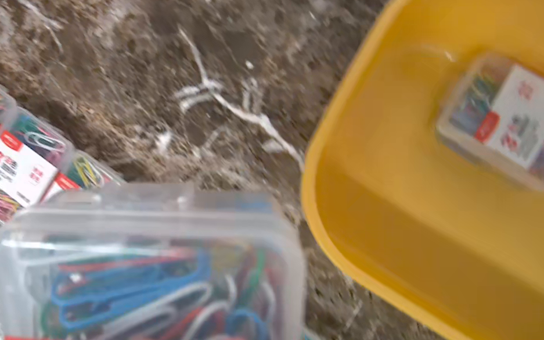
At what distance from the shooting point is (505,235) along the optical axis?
0.287 m

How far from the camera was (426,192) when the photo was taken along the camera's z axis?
28.3 cm

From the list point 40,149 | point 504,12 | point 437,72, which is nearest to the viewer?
point 40,149

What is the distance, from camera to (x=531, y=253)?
0.946ft

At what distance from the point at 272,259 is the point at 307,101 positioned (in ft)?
0.757

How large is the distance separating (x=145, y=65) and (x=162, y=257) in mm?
239

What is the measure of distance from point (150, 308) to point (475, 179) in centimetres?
26.9

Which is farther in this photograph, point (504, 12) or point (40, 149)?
point (504, 12)

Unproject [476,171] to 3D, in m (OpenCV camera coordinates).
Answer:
(0.119, 0.002, 0.289)

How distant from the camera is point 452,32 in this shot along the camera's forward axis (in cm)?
27.9

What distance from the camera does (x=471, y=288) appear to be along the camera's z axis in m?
0.280

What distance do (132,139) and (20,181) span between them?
0.081m

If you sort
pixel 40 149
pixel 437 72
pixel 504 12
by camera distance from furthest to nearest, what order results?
pixel 437 72 > pixel 504 12 > pixel 40 149

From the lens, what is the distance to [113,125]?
262 millimetres

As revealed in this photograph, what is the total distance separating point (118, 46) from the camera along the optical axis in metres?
0.268

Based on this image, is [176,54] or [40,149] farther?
[176,54]

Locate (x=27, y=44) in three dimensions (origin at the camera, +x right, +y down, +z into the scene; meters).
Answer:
(-0.182, -0.089, 0.258)

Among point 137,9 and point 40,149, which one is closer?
point 40,149

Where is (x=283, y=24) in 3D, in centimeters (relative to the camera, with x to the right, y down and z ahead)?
(0.4, -9.3, 28.6)

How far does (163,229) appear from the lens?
0.059 meters

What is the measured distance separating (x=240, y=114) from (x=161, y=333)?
22.5 cm

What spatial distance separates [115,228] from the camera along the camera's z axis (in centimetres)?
5.9

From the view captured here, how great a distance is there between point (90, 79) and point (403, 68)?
0.692 feet
